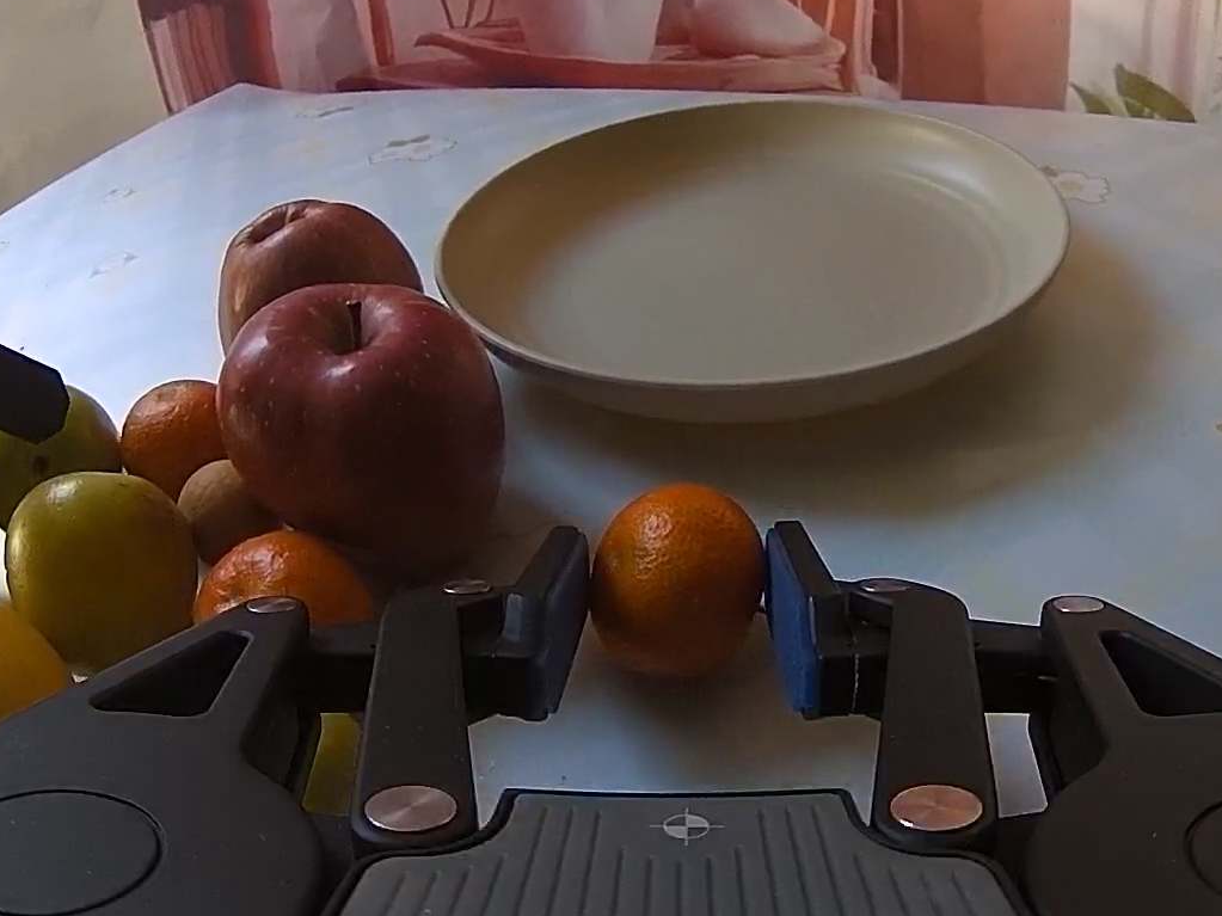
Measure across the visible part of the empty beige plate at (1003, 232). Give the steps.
Actual size ≈ 18.3 cm
Edge pixels: (441, 292), (1069, 231)
Size in pixels = √((1069 − 441)² + (292 − 231)²) = 631 px
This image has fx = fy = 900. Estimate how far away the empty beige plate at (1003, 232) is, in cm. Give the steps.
Depth = focal length × actual size / size in pixels = 900 × 18.3 / 631 = 26.1 cm
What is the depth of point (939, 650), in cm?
8.2
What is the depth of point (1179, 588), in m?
0.163
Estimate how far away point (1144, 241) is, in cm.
28.6
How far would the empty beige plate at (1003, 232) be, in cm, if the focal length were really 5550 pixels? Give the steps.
Depth = focal length × actual size / size in pixels = 5550 × 18.3 / 631 = 161.0 cm
